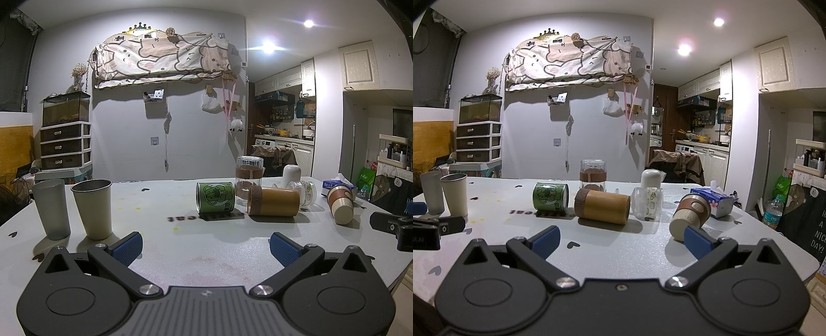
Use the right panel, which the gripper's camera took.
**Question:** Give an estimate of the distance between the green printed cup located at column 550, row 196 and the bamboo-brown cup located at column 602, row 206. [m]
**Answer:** Roughly 0.13 metres.

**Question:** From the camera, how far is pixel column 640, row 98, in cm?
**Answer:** Roughly 127 centimetres from the viewpoint.

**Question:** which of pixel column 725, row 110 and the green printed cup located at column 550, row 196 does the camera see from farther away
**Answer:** I'd go with pixel column 725, row 110.

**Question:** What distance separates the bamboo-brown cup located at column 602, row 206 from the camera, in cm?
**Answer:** Looks like 41 centimetres.

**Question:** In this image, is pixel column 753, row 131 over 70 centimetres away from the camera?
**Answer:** Yes.

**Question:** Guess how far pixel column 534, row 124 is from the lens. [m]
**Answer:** Pixel column 534, row 124 sits about 1.23 metres away.

